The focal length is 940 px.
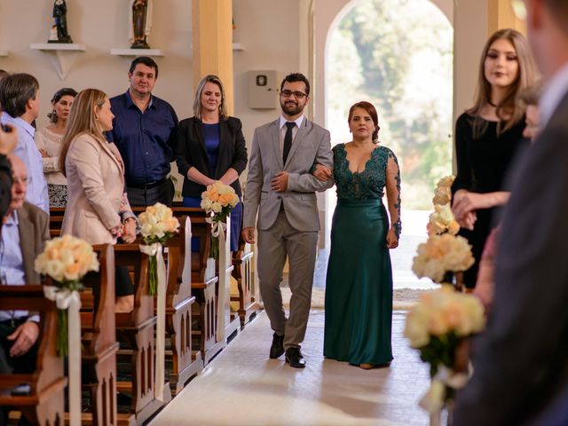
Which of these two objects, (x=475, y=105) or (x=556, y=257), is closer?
(x=556, y=257)

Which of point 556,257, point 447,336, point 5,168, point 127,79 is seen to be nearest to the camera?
point 556,257

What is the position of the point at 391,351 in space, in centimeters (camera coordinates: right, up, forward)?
(77, -99, 671)

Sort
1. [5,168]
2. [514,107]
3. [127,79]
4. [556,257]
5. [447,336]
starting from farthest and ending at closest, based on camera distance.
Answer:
[127,79] → [514,107] → [5,168] → [447,336] → [556,257]

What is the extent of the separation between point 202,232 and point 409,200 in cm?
1908

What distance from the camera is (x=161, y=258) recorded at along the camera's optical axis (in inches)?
211

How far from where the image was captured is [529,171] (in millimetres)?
1229

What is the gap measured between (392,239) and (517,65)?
2469 mm

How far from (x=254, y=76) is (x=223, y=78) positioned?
2.10m

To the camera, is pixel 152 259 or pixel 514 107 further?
pixel 152 259

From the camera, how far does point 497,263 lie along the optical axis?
130 cm

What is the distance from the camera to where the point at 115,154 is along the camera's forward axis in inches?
224

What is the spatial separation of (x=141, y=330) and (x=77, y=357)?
119 cm

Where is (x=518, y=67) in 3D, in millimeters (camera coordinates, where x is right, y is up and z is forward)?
(1034, 639, 4141)

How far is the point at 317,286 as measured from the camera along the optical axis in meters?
10.5

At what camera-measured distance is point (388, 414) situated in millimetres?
5391

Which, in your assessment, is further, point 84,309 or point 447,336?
point 84,309

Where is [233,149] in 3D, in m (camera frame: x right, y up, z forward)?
(-0.42, 0.54, 7.94)

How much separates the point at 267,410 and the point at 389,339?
4.70 ft

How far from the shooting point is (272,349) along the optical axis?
6.82m

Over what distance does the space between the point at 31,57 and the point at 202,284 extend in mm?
5672

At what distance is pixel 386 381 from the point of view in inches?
243

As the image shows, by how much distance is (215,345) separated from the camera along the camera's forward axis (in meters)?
7.04
